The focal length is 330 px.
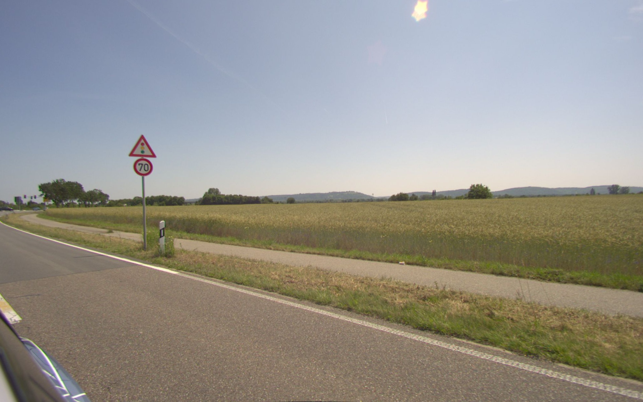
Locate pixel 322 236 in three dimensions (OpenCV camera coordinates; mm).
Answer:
(253, 1576, 14742)

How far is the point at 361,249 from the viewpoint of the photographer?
43.3 ft

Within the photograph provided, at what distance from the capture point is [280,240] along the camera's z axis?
16017 millimetres

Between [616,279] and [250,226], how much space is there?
15.0 m

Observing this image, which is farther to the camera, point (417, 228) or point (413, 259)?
point (417, 228)

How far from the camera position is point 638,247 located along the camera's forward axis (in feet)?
27.2

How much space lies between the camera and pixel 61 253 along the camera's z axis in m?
11.1

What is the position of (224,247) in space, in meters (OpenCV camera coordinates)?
(-4.23, 2.11, 15.37)

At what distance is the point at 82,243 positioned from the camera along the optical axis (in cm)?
1461

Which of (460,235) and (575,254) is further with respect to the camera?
(460,235)

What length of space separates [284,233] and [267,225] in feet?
5.29

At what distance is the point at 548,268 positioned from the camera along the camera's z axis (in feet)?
28.1

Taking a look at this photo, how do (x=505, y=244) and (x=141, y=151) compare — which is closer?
(x=505, y=244)

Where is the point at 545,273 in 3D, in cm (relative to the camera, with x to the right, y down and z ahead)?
(545, 171, 795)

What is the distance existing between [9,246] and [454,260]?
662 inches

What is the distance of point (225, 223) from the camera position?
19443 millimetres

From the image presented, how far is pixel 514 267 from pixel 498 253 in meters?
1.70

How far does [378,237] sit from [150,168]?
336 inches

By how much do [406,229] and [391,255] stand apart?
9.07 feet

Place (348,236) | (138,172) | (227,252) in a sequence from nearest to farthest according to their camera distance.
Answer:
(138,172) < (227,252) < (348,236)

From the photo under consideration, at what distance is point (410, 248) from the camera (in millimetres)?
12142

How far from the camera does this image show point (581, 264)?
29.2 ft

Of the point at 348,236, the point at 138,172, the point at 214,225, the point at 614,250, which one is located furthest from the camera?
the point at 214,225
